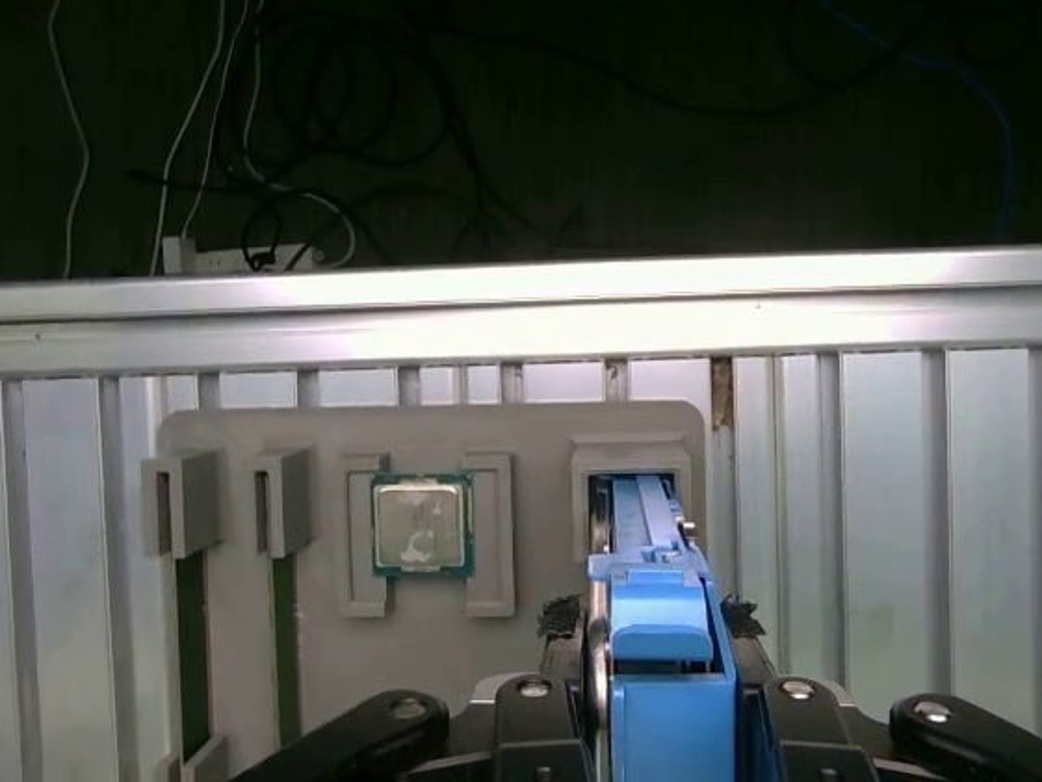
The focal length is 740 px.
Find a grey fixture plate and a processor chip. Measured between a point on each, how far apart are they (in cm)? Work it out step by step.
Grey fixture plate: pixel (240, 651), depth ≈ 27.6 cm
Processor chip: pixel (422, 522), depth ≈ 26.2 cm
Offset across the image ≈ 9.0 cm
Depth offset = 27.6 − 26.2 = 1.4 cm
Total distance = √(offset across the image² + depth offset²) = √(9.0² + 1.4²) = 9.1 cm
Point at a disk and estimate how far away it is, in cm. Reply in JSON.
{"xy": [654, 634], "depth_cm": 11.8}
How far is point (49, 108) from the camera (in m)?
1.141
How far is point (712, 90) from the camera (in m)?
1.086
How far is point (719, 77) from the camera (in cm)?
108.4
